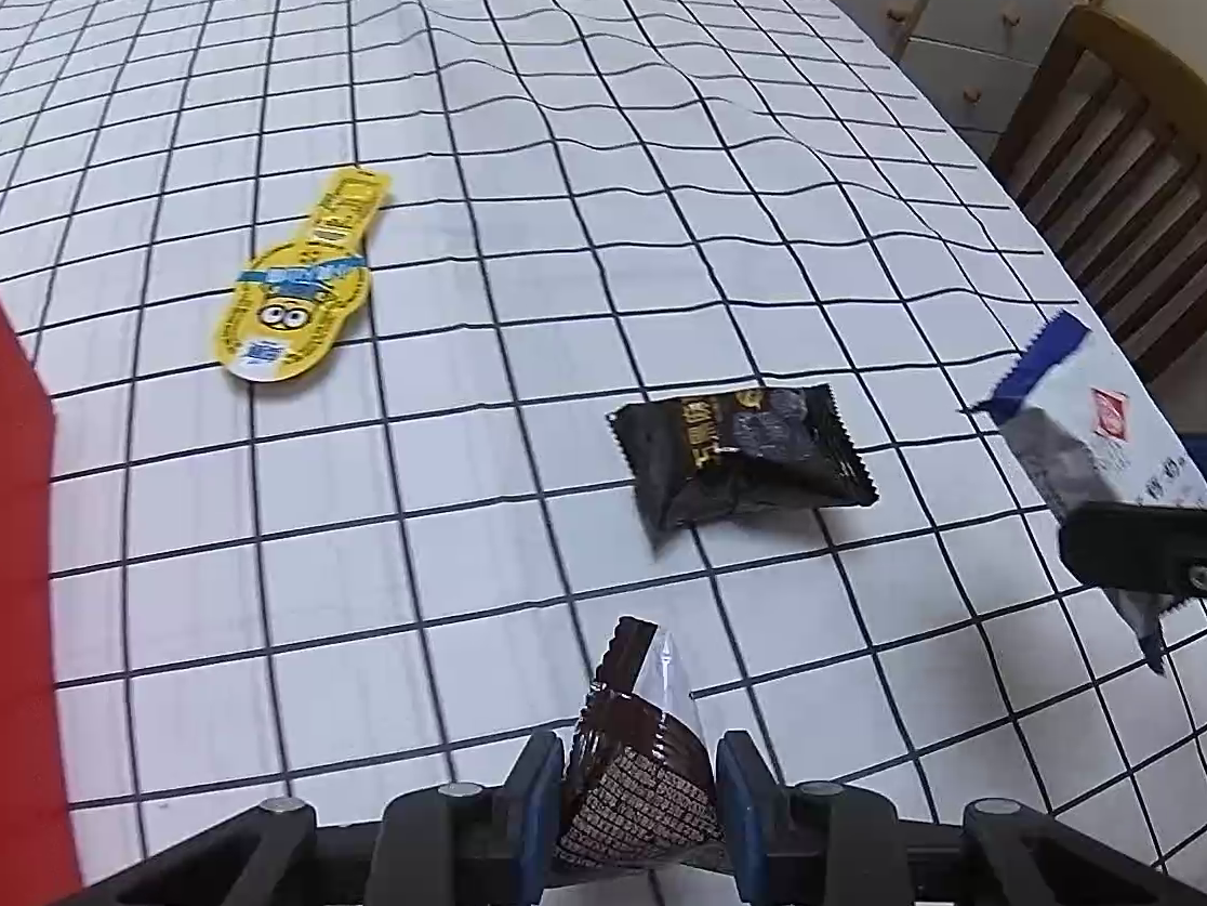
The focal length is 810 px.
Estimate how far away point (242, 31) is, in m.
0.363
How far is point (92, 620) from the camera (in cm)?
20.8
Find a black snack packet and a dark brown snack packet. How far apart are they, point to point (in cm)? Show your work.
Black snack packet: pixel (741, 465), depth ~ 24.4 cm
Dark brown snack packet: pixel (638, 779), depth ~ 13.1 cm
Offset across the image ~ 7.2 cm
Depth offset = 24.4 - 13.1 = 11.3 cm
Distance = sqrt(offset across the image**2 + depth offset**2) = sqrt(7.2**2 + 11.3**2) = 13.4 cm
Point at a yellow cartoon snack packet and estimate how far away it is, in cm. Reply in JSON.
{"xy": [303, 292], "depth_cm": 26.7}
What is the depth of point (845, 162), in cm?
39.2
